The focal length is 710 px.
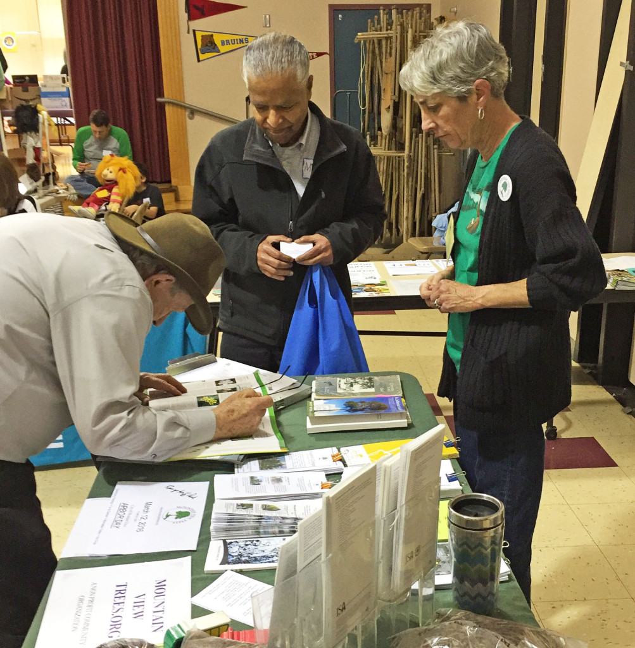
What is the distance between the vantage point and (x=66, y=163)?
12.2 metres

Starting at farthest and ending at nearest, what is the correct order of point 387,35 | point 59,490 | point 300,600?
1. point 387,35
2. point 59,490
3. point 300,600

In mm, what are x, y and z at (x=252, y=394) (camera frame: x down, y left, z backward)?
(178, 163, -1793)

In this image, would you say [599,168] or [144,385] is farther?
[599,168]

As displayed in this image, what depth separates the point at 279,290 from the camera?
2342mm

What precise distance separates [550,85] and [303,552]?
4.64 m

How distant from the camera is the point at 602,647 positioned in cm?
215

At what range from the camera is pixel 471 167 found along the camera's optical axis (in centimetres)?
186

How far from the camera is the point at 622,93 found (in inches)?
148

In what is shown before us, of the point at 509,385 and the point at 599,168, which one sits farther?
the point at 599,168

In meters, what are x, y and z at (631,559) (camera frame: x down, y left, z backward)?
(0.86, -1.15, -2.59)

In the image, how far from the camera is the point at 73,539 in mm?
1364

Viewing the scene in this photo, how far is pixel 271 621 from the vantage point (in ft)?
3.03

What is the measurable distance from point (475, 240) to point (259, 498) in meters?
0.81

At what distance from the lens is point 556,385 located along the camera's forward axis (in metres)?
1.73

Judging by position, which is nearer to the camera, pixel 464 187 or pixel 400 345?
pixel 464 187

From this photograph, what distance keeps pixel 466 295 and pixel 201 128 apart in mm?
7267

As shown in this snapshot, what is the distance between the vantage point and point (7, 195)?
331cm

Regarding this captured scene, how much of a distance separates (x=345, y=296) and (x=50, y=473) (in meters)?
1.77

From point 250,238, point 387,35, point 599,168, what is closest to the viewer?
point 250,238

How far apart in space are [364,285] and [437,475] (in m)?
2.31

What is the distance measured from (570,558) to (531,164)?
168 centimetres

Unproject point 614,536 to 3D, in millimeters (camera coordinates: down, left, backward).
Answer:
(817, -1143, -2730)
